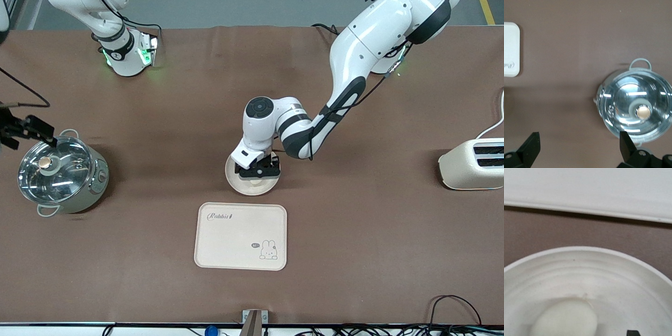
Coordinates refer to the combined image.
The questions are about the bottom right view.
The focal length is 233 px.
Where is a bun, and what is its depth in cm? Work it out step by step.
Pixel: (561, 327)
Opposite edges: (530, 329), (596, 329)
Apparent size = 596 − 530 = 66 px
Actual size ≈ 5.0 cm
Distance = focal length × actual size ÷ apparent size = 233 × 5.0 ÷ 66 = 17.7 cm
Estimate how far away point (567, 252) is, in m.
0.168
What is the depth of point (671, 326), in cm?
17.2
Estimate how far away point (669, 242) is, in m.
0.189
